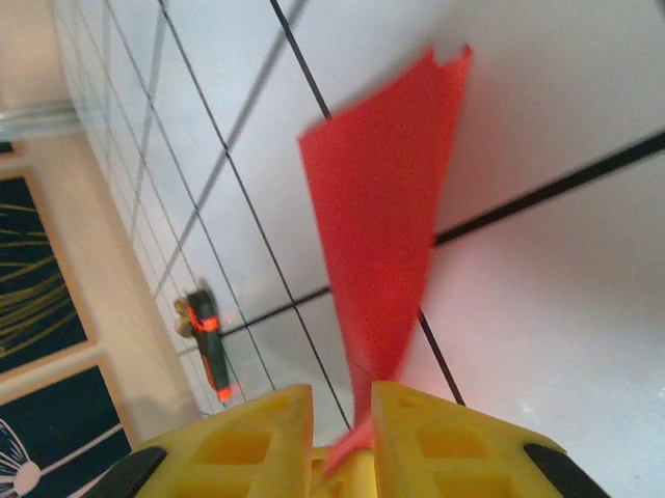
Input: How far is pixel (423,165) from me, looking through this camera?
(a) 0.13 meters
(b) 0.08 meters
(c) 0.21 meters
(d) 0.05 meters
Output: (a)
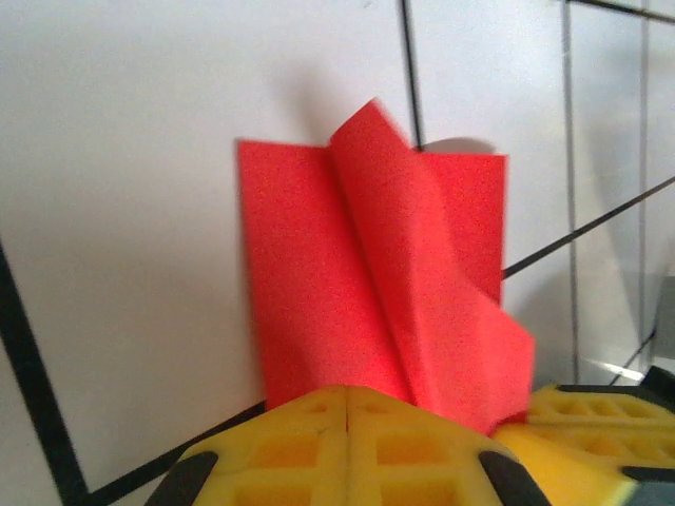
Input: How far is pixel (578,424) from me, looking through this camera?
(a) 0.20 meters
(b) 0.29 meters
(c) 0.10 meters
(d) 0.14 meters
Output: (d)
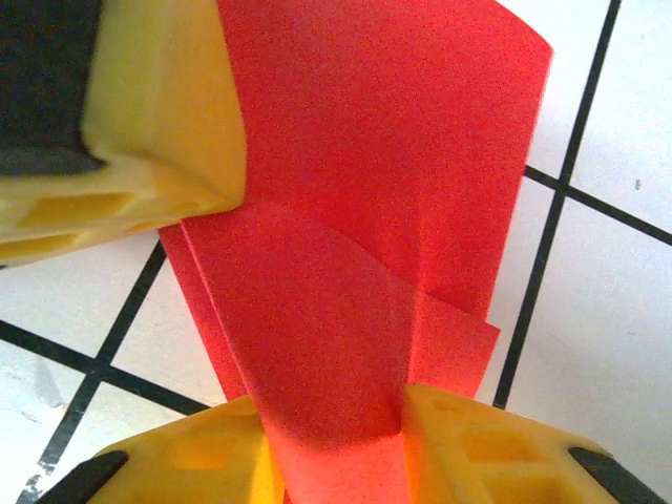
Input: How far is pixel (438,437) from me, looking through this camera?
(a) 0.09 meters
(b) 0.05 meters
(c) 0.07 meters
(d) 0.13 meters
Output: (c)
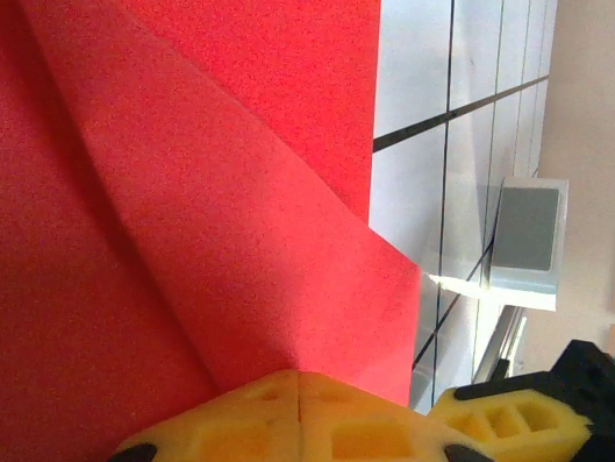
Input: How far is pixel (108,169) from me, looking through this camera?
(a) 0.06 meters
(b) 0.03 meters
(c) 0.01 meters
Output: (a)
